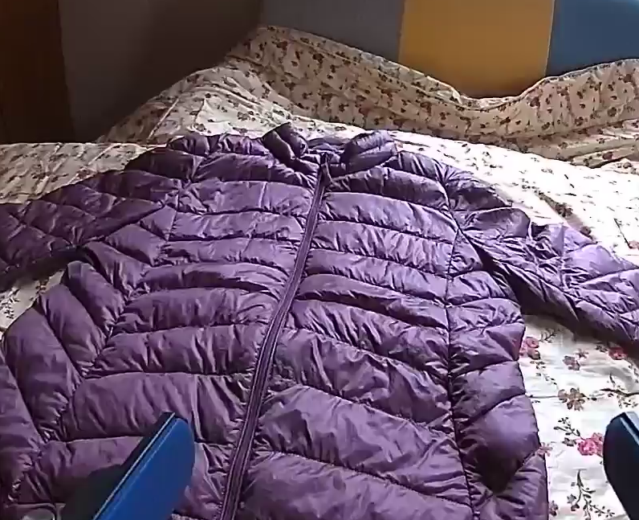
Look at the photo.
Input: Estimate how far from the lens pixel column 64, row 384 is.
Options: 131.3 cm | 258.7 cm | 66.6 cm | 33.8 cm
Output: 33.8 cm
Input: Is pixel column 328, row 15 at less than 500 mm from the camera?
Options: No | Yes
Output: No
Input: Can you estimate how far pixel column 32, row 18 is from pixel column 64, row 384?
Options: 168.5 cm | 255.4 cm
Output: 168.5 cm
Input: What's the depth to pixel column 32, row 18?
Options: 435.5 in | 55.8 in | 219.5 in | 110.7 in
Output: 55.8 in
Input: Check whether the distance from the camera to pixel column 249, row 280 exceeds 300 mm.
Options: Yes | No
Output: Yes
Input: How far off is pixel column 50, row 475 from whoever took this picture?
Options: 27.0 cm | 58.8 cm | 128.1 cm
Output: 27.0 cm
